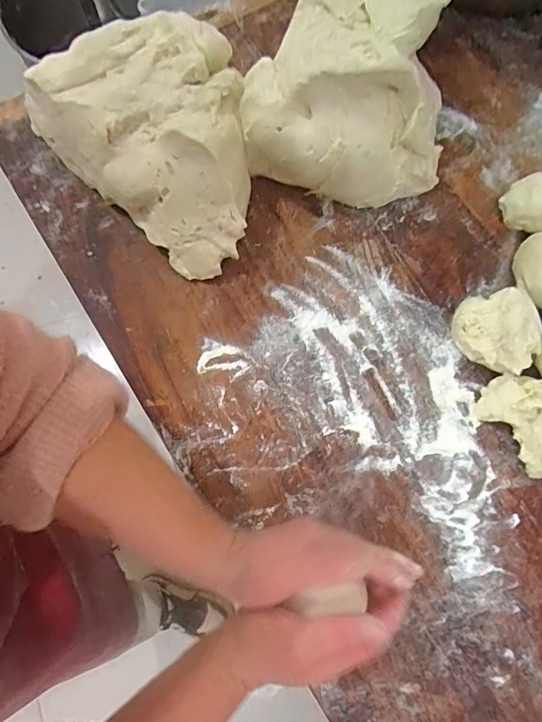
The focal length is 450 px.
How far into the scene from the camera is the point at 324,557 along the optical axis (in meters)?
0.283

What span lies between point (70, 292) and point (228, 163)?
49.51 inches

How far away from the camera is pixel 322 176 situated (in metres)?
0.437

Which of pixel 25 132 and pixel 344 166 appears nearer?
pixel 344 166

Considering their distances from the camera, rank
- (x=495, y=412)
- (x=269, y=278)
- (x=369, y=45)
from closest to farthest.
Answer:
(x=369, y=45) → (x=495, y=412) → (x=269, y=278)

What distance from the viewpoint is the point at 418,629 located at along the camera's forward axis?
35.7 centimetres

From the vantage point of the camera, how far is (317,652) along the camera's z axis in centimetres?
27.5

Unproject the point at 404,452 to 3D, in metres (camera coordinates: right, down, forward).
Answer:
(0.122, 0.085, 0.400)

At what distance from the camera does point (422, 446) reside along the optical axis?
40.2cm

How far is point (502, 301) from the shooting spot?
1.311 ft

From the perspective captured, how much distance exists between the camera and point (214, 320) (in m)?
0.436

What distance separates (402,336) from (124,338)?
0.874ft

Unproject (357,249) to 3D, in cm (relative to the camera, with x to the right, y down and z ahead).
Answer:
(8.7, -11.1, 45.8)

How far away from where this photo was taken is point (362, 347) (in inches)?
16.92

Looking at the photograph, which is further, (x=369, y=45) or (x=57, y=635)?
(x=57, y=635)

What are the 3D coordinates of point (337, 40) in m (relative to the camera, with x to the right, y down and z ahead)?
(0.052, -0.248, 0.367)

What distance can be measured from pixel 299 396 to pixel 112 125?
11.27 inches

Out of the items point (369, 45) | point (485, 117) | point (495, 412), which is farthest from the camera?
point (485, 117)

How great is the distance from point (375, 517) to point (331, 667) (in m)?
0.135

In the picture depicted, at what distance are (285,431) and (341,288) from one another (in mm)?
153

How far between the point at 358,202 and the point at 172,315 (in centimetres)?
21.6

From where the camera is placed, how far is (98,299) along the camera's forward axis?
0.439m

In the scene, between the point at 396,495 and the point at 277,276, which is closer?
the point at 396,495
